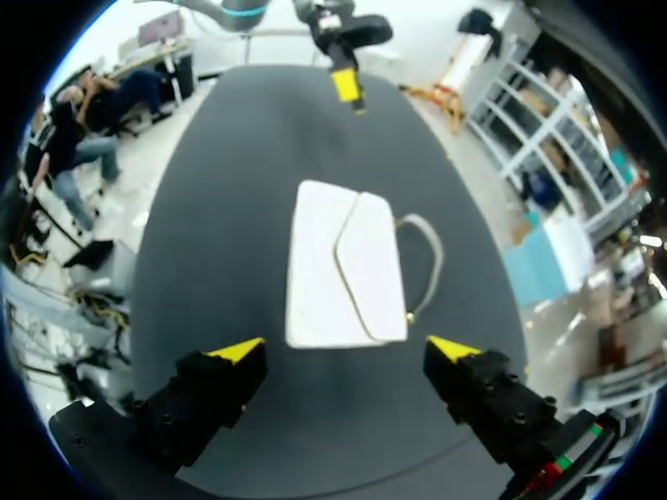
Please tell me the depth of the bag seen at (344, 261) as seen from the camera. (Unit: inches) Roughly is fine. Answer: 10 inches.
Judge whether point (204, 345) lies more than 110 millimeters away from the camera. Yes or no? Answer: Yes.
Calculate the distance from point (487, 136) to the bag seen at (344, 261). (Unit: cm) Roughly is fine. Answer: 371 centimeters.
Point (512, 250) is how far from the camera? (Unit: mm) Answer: 1420 millimeters.
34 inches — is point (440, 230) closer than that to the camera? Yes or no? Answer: Yes.
